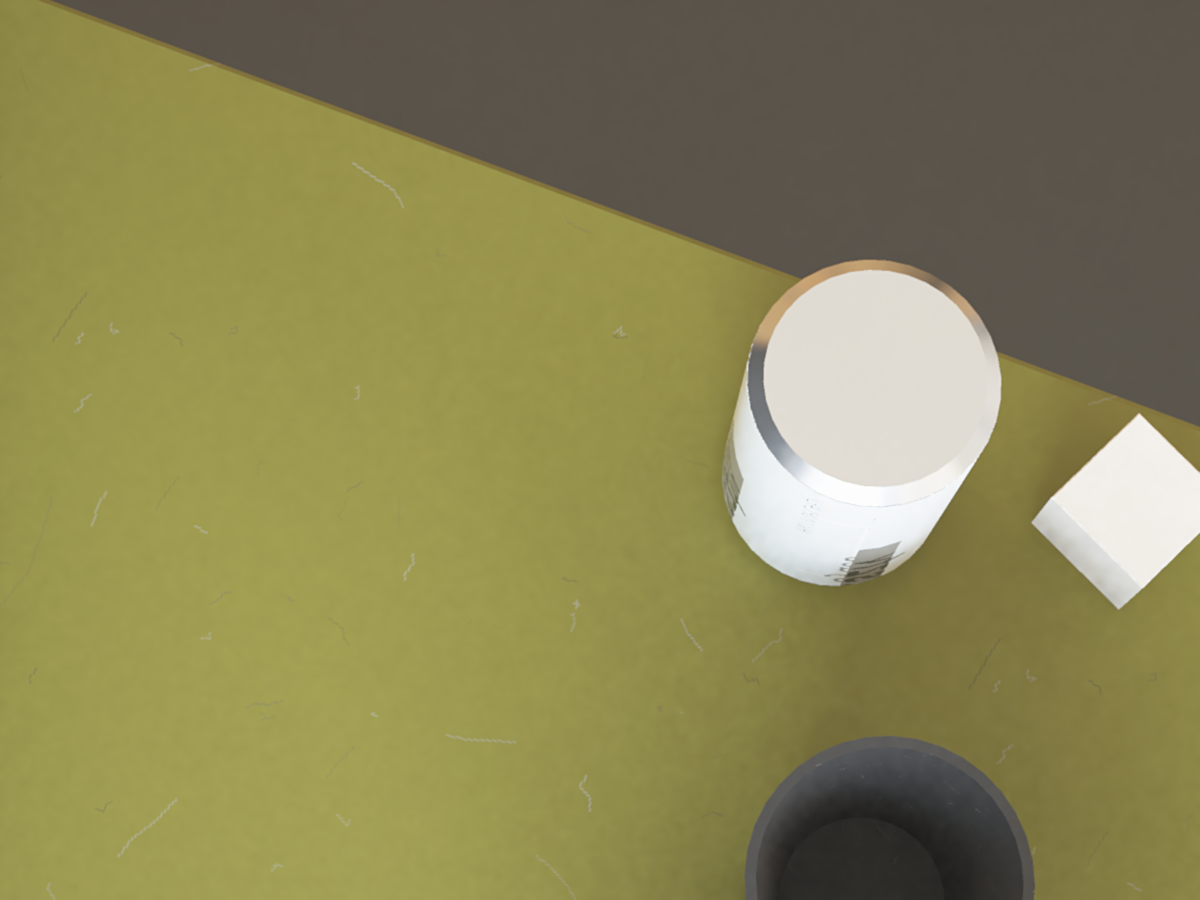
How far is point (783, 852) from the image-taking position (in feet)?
2.695

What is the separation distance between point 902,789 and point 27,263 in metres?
0.307

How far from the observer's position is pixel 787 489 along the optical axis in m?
0.764

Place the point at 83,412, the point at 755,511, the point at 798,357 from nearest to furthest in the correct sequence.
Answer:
1. the point at 798,357
2. the point at 755,511
3. the point at 83,412

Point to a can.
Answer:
[857, 420]

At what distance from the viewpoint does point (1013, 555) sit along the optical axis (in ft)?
2.837

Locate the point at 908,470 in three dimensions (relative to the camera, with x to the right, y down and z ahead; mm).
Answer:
(79, 5, 745)

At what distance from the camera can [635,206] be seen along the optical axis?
163.7 centimetres

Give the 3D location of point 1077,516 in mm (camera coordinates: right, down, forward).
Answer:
(136, 19, 830)

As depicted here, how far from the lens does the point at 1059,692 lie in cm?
85.6

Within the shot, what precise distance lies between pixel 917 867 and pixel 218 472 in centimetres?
23.6

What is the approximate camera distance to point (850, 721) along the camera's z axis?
2.797 ft

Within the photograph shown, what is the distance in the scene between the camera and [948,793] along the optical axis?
2.607 feet

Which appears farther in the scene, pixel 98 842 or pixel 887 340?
pixel 98 842

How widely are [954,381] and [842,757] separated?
0.351 ft

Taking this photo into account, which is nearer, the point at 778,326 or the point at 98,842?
the point at 778,326

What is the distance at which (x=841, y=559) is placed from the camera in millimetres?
817

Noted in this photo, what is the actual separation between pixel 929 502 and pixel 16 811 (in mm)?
283
